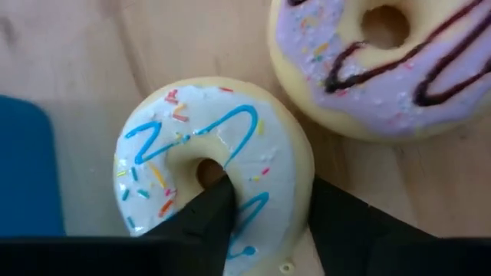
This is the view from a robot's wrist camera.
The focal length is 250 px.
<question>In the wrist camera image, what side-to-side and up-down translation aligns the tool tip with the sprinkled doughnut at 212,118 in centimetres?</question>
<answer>Slide 2.2 cm left and 3.4 cm up.</answer>
